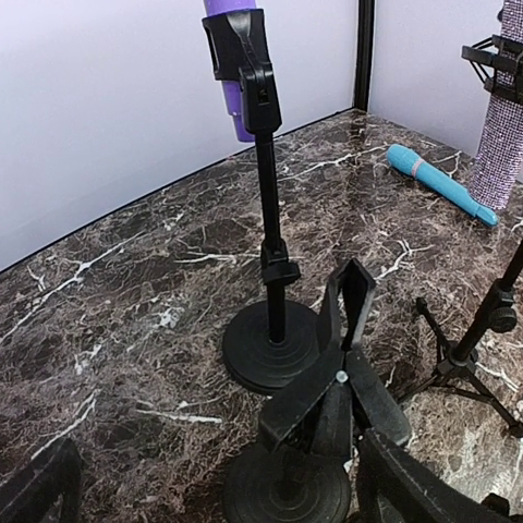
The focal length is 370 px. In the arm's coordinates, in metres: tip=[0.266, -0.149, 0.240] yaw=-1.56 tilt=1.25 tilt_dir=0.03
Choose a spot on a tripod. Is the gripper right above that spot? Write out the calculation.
Tripod: pixel (495, 315)
Spot straight below the gripper: below the image
Offset right in the image ≈ 0.187 m
Offset up in the image ≈ 0.094 m
Image right, in the arm's axes = (cos(yaw), sin(yaw)) = (cos(-1.56), sin(-1.56)) = (0.011, -1.000)
Image up, in the arm's axes = (-sin(yaw), cos(yaw)) = (1.000, 0.011)
Move = offset right × image right + offset up × image up = 0.187 × (0.011, -1.000) + 0.094 × (1.000, 0.011) = (0.096, -0.186) m
Target = tip + move = (0.266, -0.149) + (0.096, -0.186) = (0.362, -0.335) m
Distance to move = √(0.096² + (-0.186)²) = 0.209 m
Lined up (within 0.02 m)? 0.209 ≥ 0.02, so no
